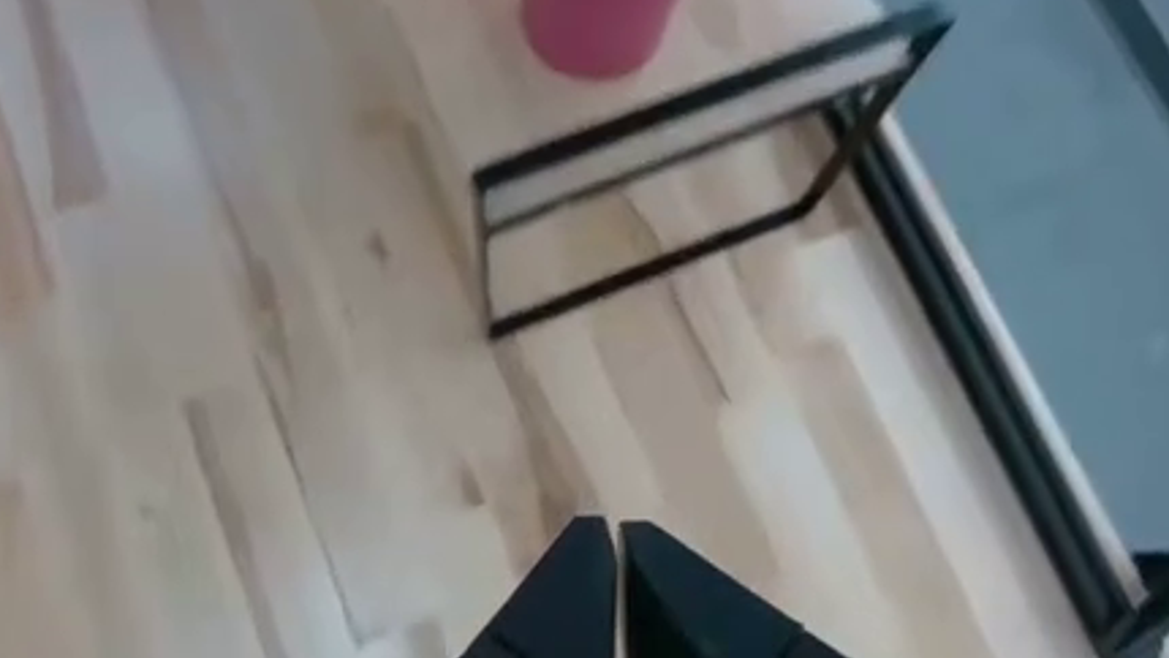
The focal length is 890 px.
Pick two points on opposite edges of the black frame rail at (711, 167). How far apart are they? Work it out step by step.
True size ~ 22.9 cm
Edges: (479, 257), (895, 97)
Size in the image = sqrt((895 - 479)**2 + (257 - 97)**2) = 446 px
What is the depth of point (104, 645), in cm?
44.3
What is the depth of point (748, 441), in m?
0.489
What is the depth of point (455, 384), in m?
0.487
